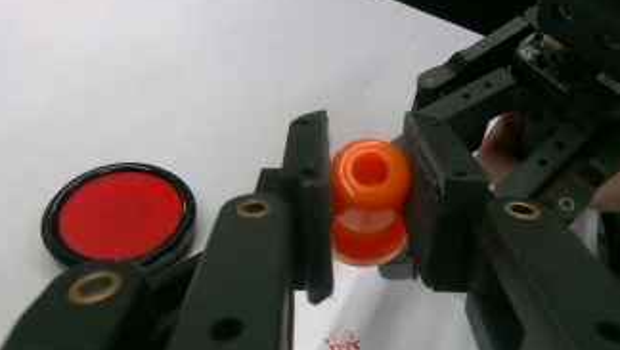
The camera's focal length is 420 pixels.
Comparing the spot at pixel (354,284) and the orange stamp @ (368,203), the more distant object is the spot at pixel (354,284).
The distance separating the spot at pixel (150,33) and the orange stamp @ (368,203) is roughly 31.0 cm.
The estimated depth of the spot at pixel (150,33) from the camera is 34.8 cm.
Looking at the spot at pixel (582,196) and the spot at pixel (368,65), what sits nearer the lens is the spot at pixel (582,196).
Seen from the camera, of the spot at pixel (575,90) and the spot at pixel (345,329) the further one is the spot at pixel (345,329).
In this image, the depth of the spot at pixel (119,173) is roughly 22.7 cm.
The distance from the spot at pixel (354,284) to the spot at pixel (119,173) is 13.8 cm.
